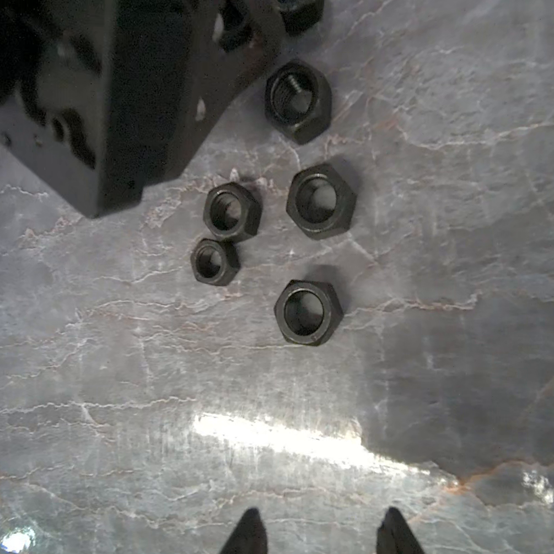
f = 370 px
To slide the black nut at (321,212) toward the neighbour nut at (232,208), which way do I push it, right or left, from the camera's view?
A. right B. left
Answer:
B
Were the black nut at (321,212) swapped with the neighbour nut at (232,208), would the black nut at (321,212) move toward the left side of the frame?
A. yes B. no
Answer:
A
